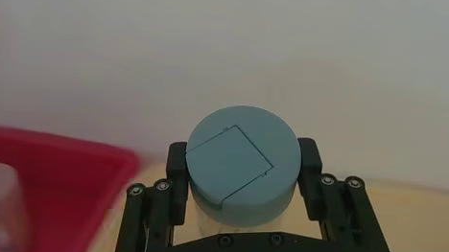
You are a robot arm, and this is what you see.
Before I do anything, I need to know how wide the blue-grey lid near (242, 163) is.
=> Around 4.7 cm.
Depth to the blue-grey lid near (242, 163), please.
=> Around 15.6 cm.
